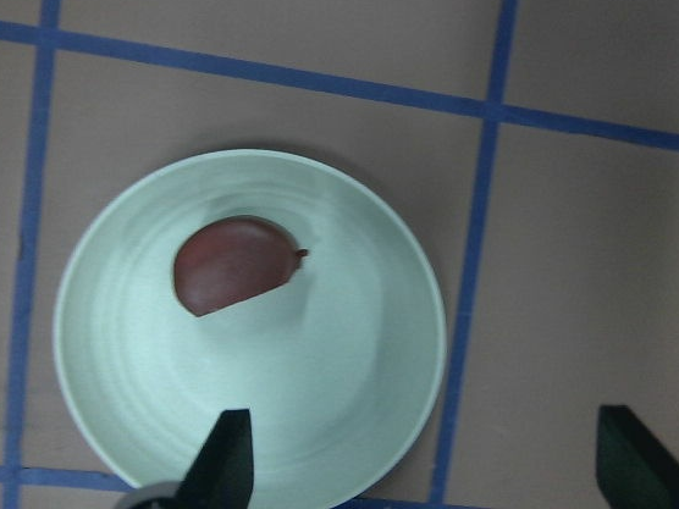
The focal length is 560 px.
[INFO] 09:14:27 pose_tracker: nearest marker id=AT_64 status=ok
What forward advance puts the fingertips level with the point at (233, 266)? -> 12.5 centimeters
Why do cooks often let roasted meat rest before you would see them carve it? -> Resting helps the meat keep its juices, so less runs out when it is cut.
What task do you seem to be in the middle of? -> I seem to be either about to pick up the dark object from the dish or to have just placed it there.
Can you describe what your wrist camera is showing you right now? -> I'm looking down at a pale, round dish with a dark reddish-brown object in it that has a small stem-like tip. The dish rests on a greyish-brown surface marked with crossing blue lines. The dark tips of my gripper show at the bottom of the view.
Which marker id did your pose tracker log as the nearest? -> AT_64
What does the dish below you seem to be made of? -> It looks like smooth plastic or glazed ceramic.
